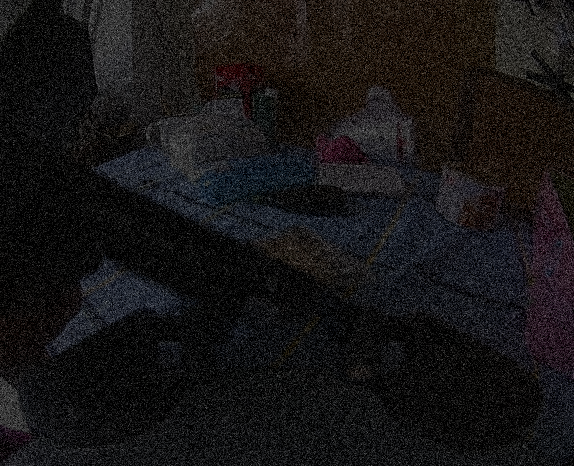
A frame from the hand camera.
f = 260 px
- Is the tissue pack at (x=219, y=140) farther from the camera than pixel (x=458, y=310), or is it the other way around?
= tissue pack at (x=219, y=140)
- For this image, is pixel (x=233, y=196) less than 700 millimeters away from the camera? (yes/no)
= yes
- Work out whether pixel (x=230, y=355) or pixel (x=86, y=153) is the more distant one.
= pixel (x=86, y=153)
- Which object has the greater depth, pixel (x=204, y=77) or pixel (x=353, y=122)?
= pixel (x=204, y=77)
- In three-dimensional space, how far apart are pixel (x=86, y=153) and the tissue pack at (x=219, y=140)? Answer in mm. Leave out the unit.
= 509
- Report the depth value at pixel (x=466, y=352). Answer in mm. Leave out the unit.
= 54
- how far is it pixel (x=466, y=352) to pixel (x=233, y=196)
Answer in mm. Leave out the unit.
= 262
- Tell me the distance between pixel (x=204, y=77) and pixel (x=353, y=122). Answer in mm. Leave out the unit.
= 469
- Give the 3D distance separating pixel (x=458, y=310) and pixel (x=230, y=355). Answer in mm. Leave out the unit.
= 146
